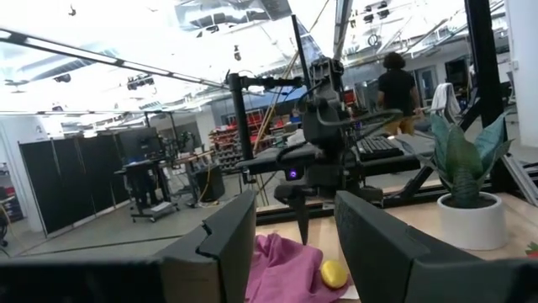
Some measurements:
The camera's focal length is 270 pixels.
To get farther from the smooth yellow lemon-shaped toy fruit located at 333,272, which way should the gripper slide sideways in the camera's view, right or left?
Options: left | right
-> left
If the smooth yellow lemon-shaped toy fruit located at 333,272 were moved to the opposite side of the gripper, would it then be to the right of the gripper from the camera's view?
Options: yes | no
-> no
